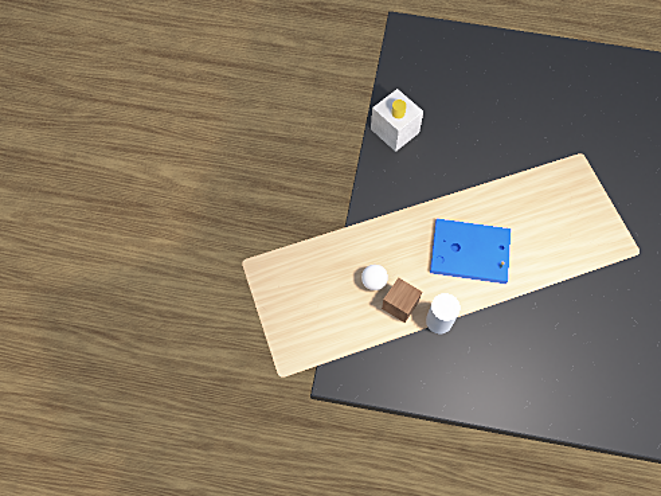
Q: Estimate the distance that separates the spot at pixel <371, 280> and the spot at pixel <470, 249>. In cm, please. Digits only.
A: 18.5
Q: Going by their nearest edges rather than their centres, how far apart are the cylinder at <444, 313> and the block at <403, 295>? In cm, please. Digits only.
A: 2.3
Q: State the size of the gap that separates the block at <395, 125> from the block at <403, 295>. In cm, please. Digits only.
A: 26.6
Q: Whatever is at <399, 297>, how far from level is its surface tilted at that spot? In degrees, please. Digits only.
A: 1
